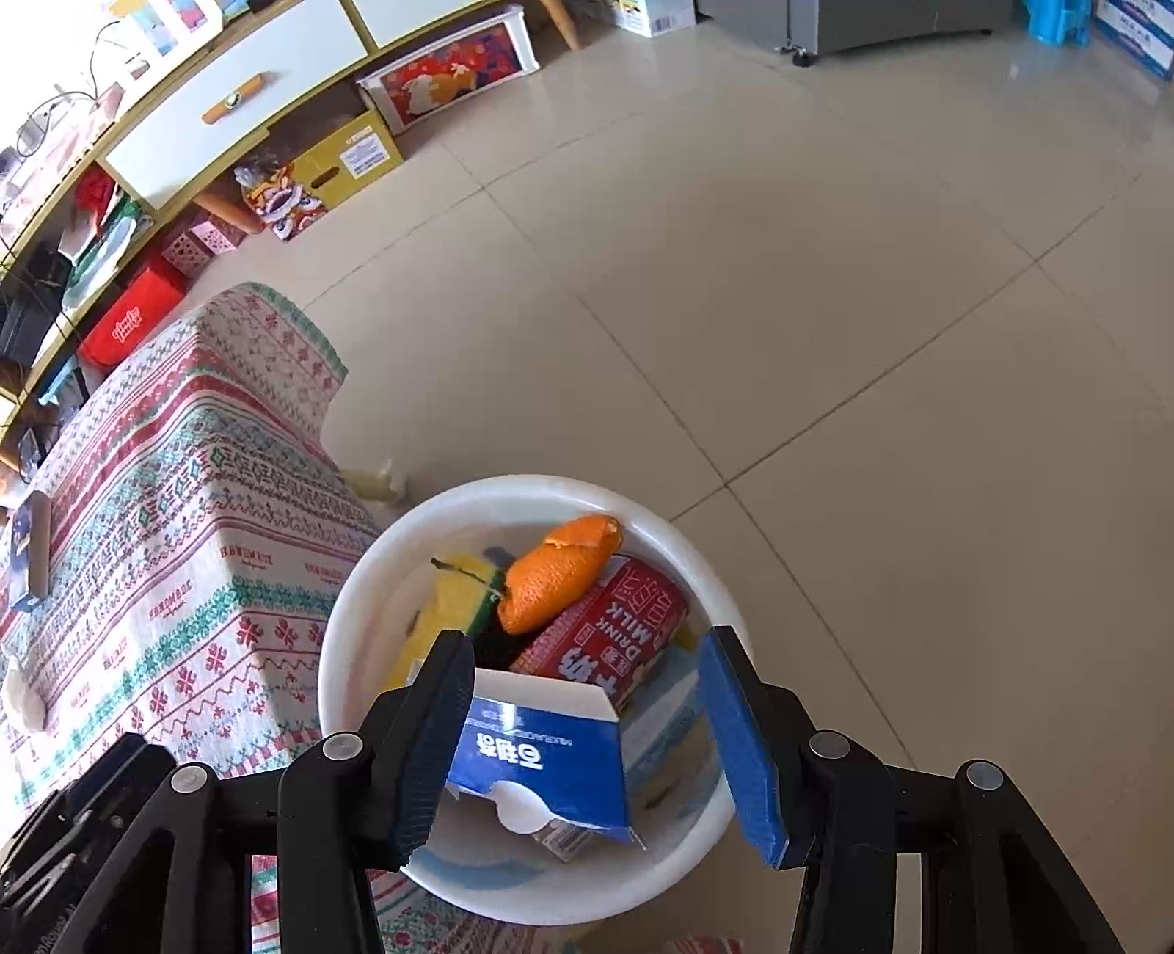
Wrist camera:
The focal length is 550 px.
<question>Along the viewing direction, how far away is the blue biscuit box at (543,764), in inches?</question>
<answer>6.9 inches</answer>
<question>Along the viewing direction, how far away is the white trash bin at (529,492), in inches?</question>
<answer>8.9 inches</answer>
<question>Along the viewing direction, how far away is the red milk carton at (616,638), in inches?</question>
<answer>8.8 inches</answer>
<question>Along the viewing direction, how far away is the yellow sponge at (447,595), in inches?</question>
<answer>9.7 inches</answer>
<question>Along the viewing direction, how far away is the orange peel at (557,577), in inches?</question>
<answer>8.6 inches</answer>
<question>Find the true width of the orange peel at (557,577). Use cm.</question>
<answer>2.8 centimeters</answer>
